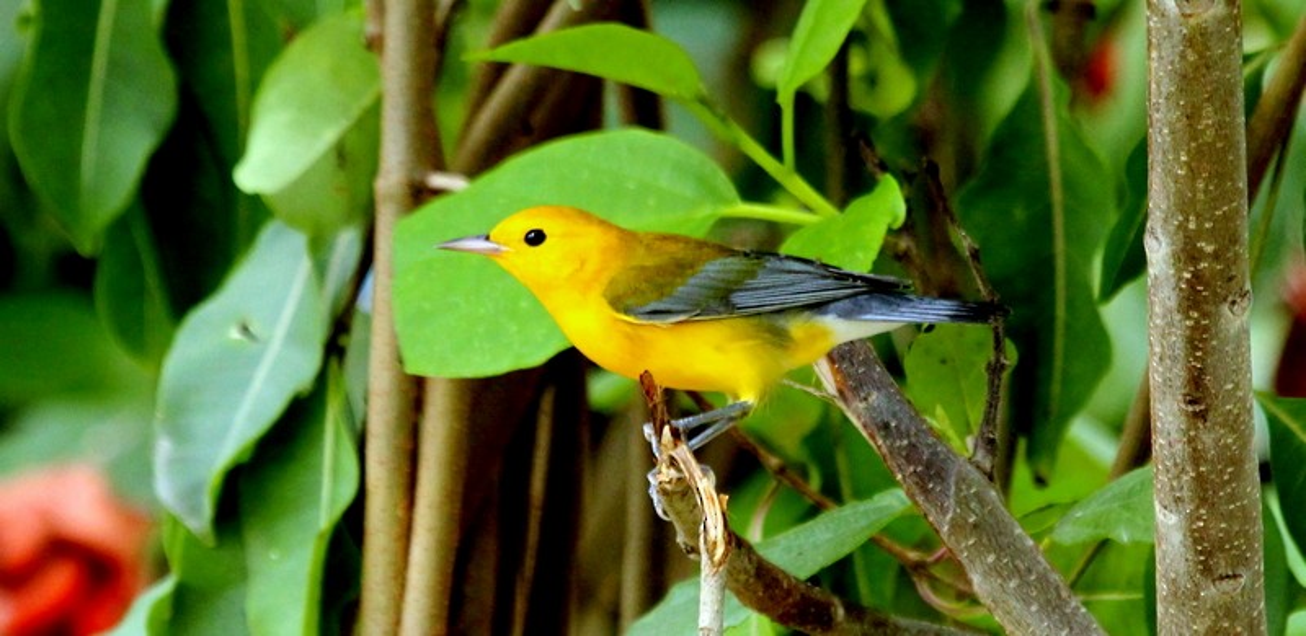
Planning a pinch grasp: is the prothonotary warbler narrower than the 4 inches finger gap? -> yes
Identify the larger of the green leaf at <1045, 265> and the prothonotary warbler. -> prothonotary warbler
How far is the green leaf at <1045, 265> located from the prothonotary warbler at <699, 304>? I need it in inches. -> 4.8
